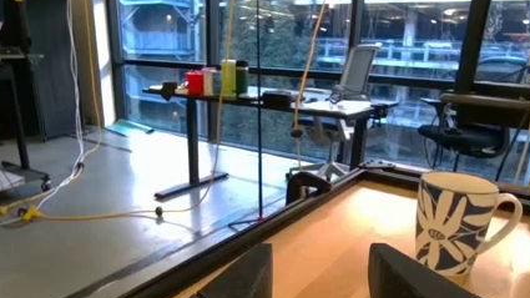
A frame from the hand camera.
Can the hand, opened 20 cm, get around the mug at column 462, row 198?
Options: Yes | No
Yes
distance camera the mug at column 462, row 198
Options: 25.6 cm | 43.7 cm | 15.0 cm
43.7 cm
